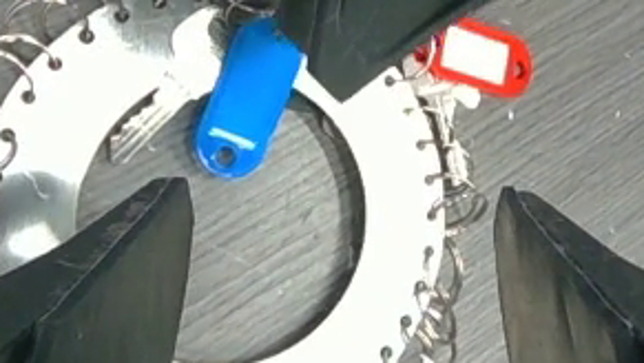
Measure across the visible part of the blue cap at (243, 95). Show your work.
Actual size ≈ 2.1 cm
Edge pixels: (216, 85), (282, 111)
Apparent size = √((282 − 216)² + (111 − 85)²) = 71 px
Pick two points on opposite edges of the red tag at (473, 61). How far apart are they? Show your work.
Actual size ≈ 2.4 cm
Edge pixels: (466, 88), (485, 22)
Apparent size = √((485 − 466)² + (88 − 22)²) = 69 px
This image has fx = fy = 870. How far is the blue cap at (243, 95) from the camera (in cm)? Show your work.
Distance from the camera = focal length × actual size / apparent size = 870 × 2.1 / 71 = 25.7 cm
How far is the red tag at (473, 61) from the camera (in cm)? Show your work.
Distance from the camera = focal length × actual size / apparent size = 870 × 2.4 / 69 = 30.3 cm
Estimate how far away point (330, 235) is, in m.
0.274
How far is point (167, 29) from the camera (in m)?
0.253
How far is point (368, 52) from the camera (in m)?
0.204
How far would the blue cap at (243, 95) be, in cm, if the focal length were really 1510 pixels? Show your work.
Distance from the camera = focal length × actual size / apparent size = 1510 × 2.1 / 71 = 44.7 cm
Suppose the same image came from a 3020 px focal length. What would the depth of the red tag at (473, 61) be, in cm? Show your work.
Distance from the camera = focal length × actual size / apparent size = 3020 × 2.4 / 69 = 105.0 cm
